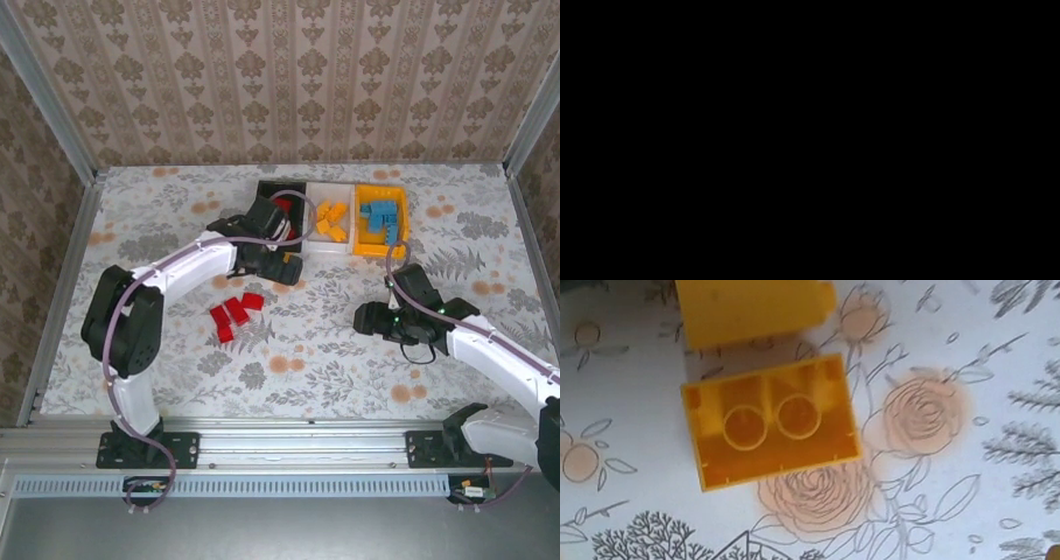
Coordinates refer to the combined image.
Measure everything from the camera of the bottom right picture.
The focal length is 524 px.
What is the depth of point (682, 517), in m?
0.17
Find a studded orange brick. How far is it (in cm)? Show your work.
Pixel: (769, 418)
Opposite edges: (691, 439), (851, 405)
Size in the image = sqrt((851 - 691)^2 + (439 - 405)^2) = 164 px
True size ≈ 4.7 cm
Distance from the camera = focal length * true size / size in the image = 524 * 4.7 / 164 = 15.0 cm
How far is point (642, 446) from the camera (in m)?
0.17
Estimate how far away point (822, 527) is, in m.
0.18
